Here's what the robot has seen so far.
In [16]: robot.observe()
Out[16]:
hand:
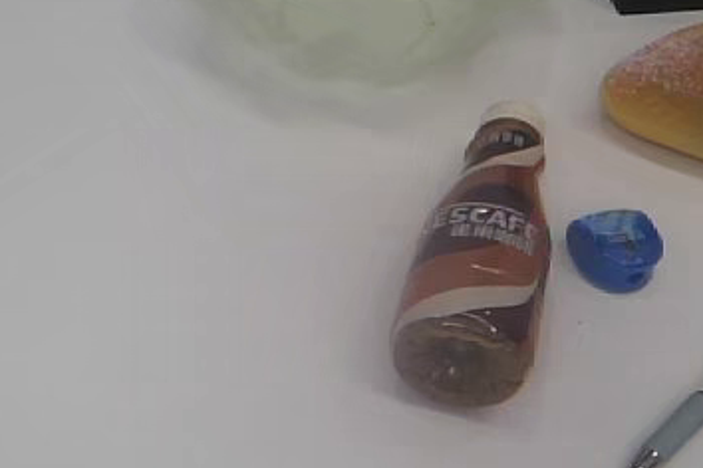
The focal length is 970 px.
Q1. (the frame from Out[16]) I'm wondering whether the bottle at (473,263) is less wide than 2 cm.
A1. No

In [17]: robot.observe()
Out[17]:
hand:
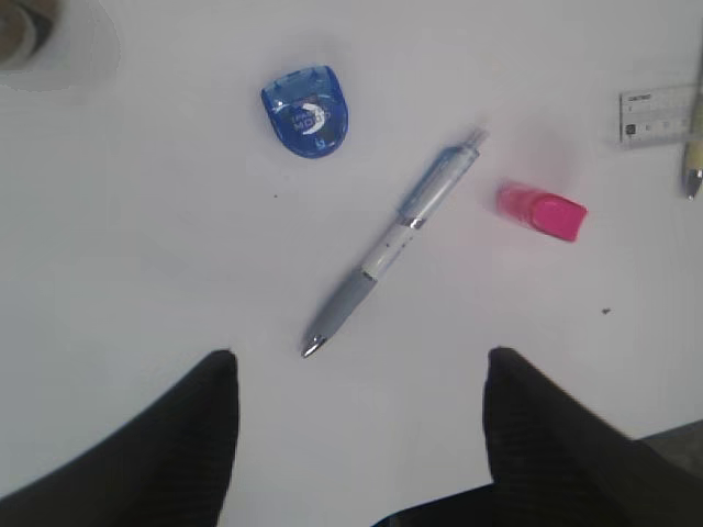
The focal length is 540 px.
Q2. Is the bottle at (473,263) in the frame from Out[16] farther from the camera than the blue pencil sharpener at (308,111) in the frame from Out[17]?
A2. Yes

